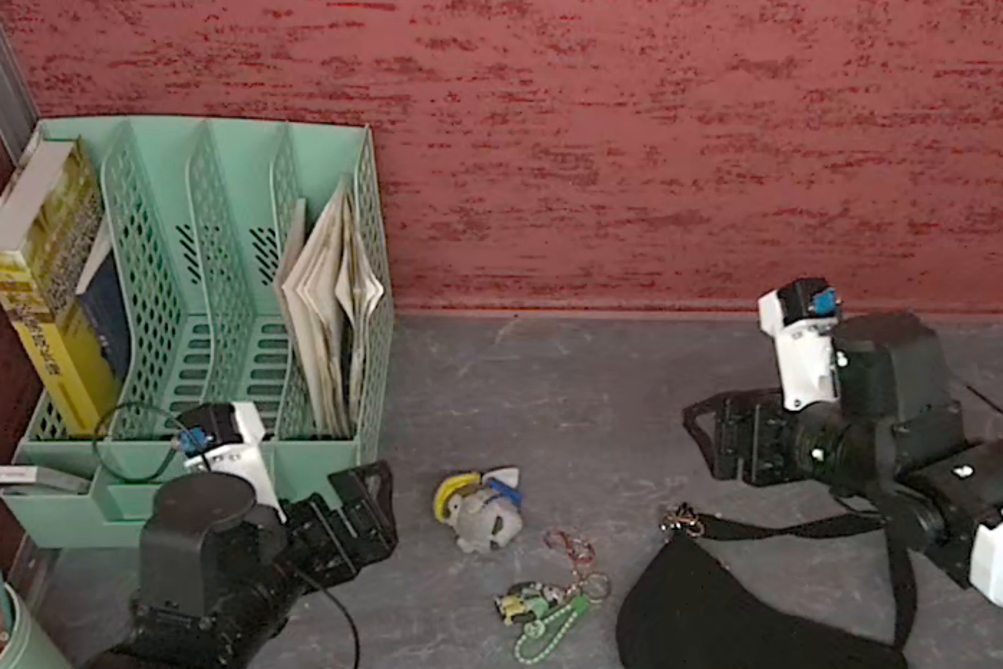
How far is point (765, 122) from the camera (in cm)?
106.5
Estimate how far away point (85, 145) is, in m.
1.027
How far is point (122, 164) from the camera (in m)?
1.019
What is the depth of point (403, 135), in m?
1.074
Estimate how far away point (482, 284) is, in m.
1.241
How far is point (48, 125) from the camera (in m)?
1.028
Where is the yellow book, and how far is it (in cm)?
(38, 241), 93.3 cm
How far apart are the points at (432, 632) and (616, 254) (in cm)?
48.8
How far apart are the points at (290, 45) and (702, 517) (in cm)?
60.9
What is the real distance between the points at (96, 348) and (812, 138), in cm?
76.0
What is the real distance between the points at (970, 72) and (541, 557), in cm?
63.7
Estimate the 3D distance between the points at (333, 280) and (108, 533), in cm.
33.3
